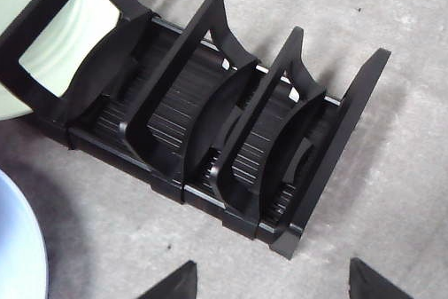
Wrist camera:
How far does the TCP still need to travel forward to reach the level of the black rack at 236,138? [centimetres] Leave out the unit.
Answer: 9.3
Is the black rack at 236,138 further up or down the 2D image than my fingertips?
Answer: up
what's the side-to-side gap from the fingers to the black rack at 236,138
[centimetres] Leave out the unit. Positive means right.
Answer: -1.9
